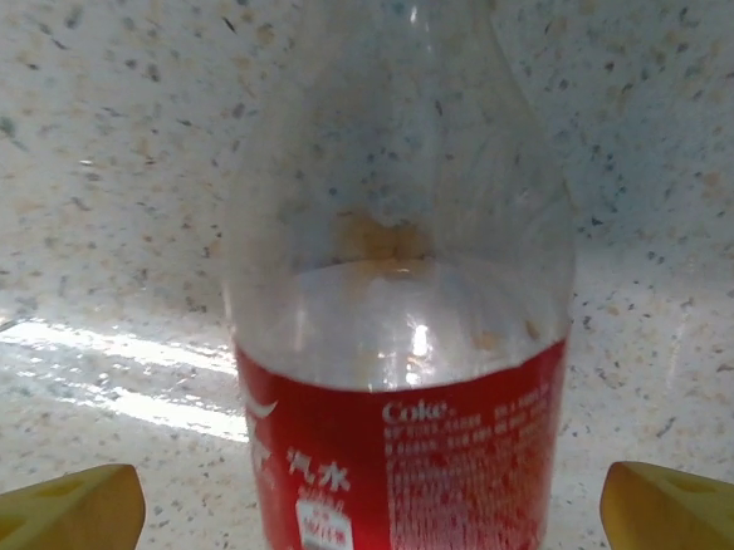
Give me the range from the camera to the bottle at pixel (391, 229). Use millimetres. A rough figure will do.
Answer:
about 120 millimeters
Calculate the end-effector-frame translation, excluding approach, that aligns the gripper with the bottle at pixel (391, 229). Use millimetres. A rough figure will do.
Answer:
right: 5 millimeters, up: 36 millimeters
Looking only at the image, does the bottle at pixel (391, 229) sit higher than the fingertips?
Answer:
yes
